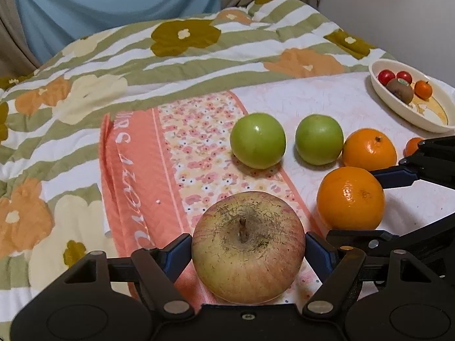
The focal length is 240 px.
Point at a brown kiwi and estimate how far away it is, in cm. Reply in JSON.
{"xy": [397, 86], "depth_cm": 30.8}
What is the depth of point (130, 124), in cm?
27.6
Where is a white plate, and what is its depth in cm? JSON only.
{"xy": [429, 120], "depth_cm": 27.4}
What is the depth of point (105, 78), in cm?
64.0
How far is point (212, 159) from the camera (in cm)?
25.7
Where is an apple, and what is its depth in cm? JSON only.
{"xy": [248, 247], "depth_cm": 12.4}
